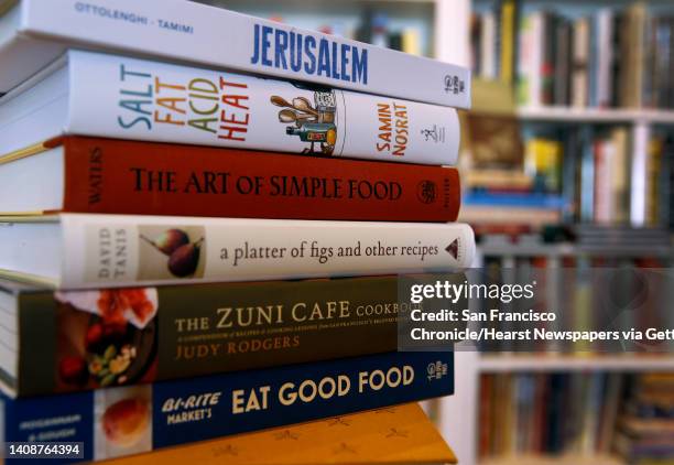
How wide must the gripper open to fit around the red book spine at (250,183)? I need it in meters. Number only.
0.038
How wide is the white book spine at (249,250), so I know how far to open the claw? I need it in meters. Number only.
0.036
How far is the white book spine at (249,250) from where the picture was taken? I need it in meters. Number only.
0.507
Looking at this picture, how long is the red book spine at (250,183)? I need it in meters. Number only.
0.241
